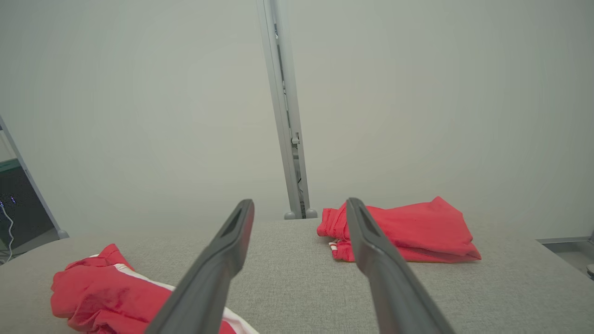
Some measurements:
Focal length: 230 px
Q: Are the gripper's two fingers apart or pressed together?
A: The two fingers are apart.
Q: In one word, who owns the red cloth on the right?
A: Unknown
Q: Depth to the garment near 106,287, please. Report lengths in centimeters.
A: 23.5
Q: I need to know if point 267,216 is closer than 60 centimeters to the camera. Write 1 for yes and 0 for no.
A: 0
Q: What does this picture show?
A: A gripper's two dark fingers reach over a grey surface with two red pieces of fabric on it, in front of a pale wall and a metal post.
